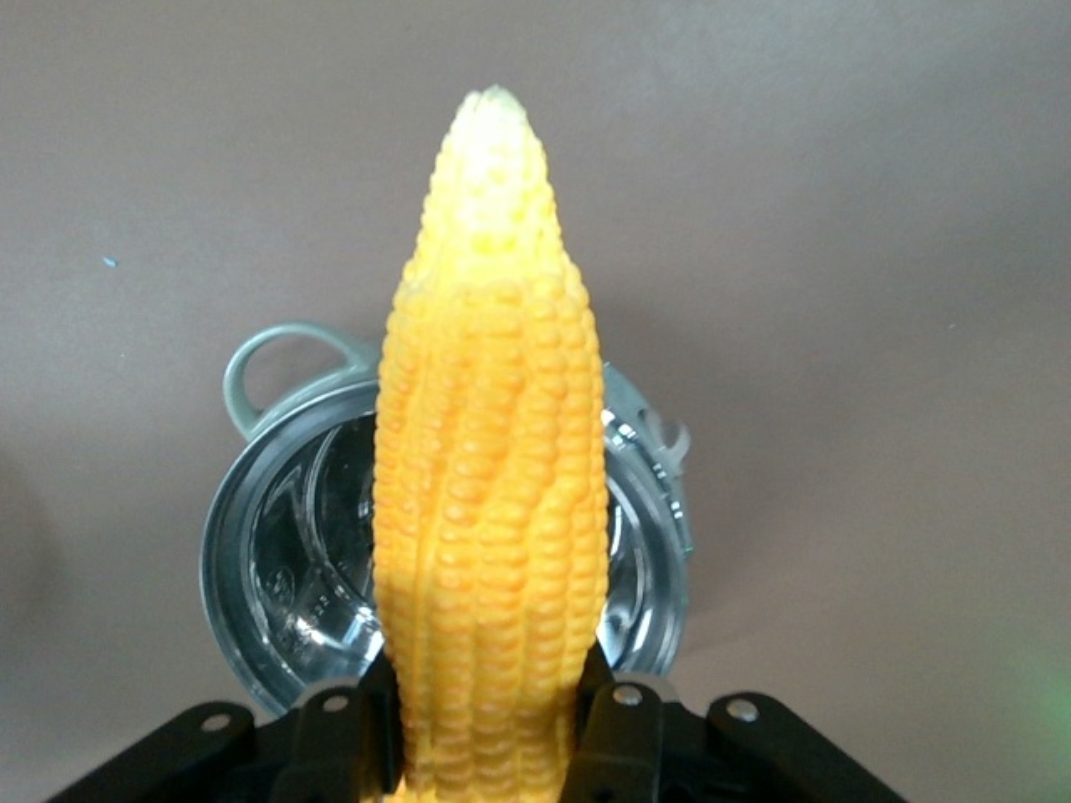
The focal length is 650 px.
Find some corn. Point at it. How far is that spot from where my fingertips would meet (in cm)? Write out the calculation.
Where the fingertips would meet: at (497, 639), depth ≈ 16.4 cm
Corn: at (489, 489), depth ≈ 10.7 cm
Ahead = object depth − fingertip depth = 10.7 − 16.4 = -5.7 cm
Right of the fingertips ≈ 0.3 cm
Down from the fingertips ≈ -4.6 cm
Straight-line distance = √(ahead² + right² + down²) = √((-5.7)² + 0.3² + (-4.6)²) = 7.3 cm
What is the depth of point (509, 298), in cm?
10.5
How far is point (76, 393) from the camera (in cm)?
42.3
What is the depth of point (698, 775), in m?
0.10
